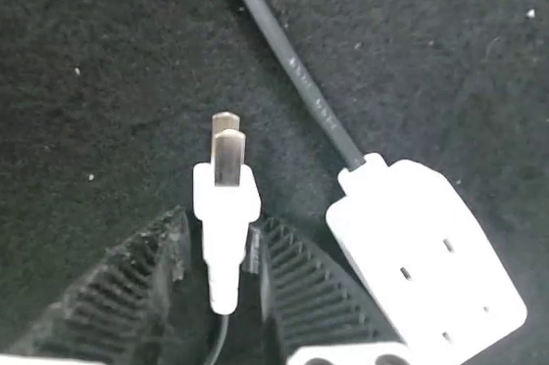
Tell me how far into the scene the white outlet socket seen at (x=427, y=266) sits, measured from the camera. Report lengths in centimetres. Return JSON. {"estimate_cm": 10.5}
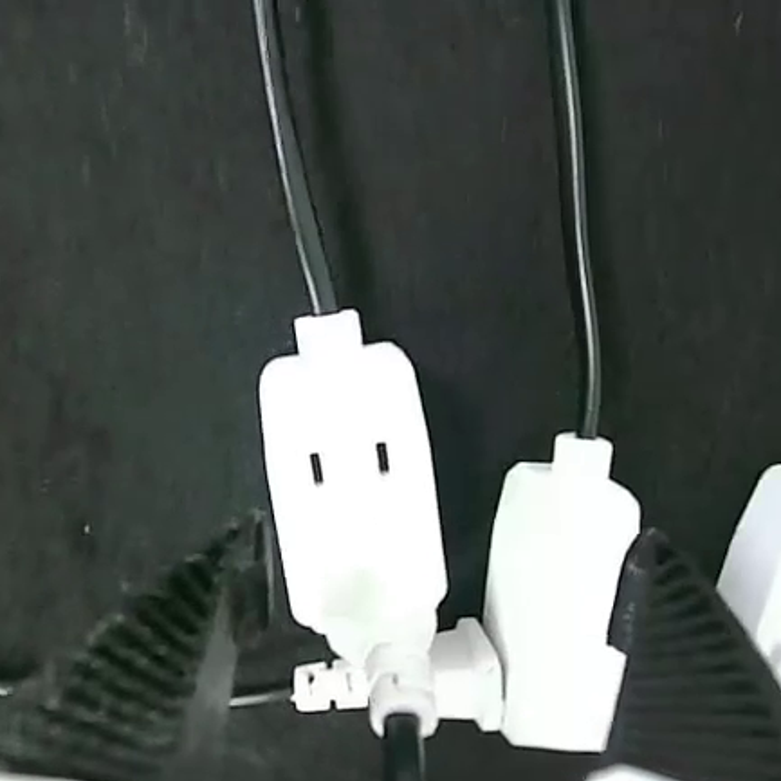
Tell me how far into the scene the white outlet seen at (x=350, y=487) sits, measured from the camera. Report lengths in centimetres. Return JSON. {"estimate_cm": 13.9}
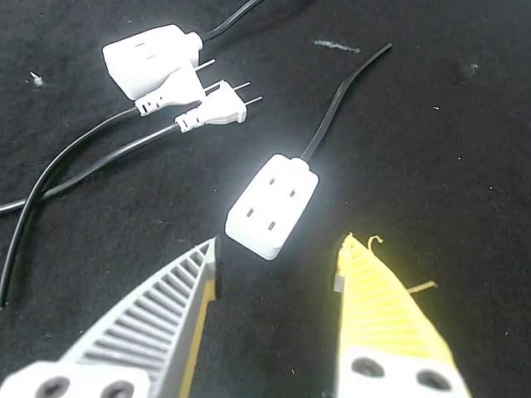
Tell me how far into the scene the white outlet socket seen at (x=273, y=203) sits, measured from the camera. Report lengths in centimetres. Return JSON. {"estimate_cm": 18.0}
